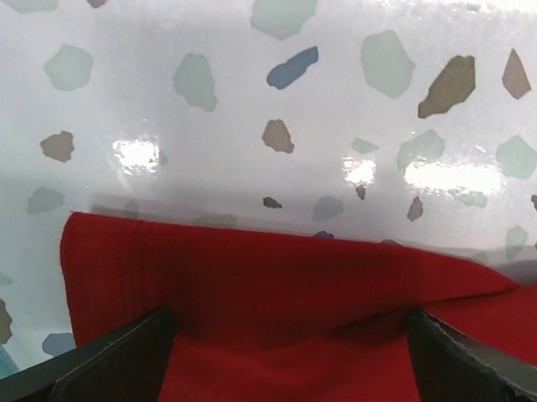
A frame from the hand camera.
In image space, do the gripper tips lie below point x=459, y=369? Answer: No.
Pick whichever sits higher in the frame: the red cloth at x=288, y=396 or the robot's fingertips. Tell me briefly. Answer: In the frame, the robot's fingertips appear higher than the red cloth at x=288, y=396.
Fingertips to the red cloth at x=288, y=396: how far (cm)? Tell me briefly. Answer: The red cloth at x=288, y=396 sits 3.6 centimetres from the gripper's fingertips.
